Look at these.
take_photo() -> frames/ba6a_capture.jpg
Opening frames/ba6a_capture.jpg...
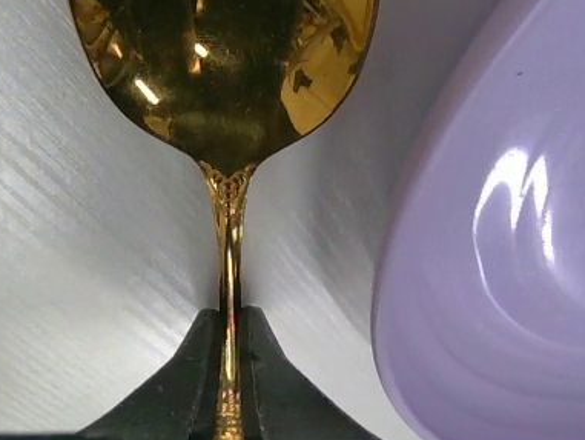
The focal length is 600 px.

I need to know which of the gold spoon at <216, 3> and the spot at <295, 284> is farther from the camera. the spot at <295, 284>
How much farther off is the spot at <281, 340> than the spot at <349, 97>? ~4.6 centimetres
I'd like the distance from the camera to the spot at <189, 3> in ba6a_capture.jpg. ~9.4 centimetres
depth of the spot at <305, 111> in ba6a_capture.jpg ~10.7 centimetres
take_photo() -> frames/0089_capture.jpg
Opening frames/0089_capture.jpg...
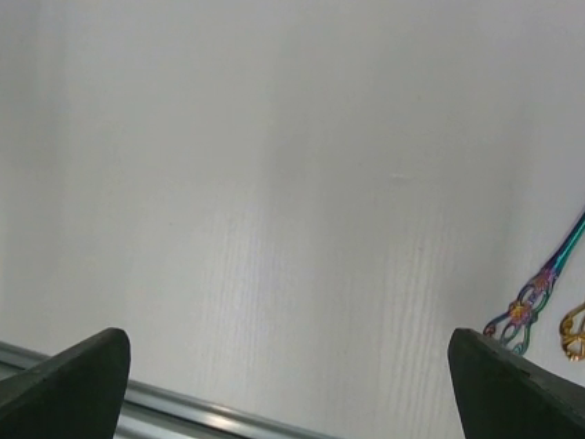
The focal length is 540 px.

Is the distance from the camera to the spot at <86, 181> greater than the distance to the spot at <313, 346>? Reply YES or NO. YES
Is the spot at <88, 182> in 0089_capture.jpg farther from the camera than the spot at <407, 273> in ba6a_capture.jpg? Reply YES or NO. YES
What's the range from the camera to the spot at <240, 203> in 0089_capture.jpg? ~38.6 centimetres
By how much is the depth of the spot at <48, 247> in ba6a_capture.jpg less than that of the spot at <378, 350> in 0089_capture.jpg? 20.7 centimetres
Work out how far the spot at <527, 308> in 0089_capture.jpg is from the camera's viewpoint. ~30.2 centimetres
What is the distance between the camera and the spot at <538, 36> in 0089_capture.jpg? ~31.0 centimetres
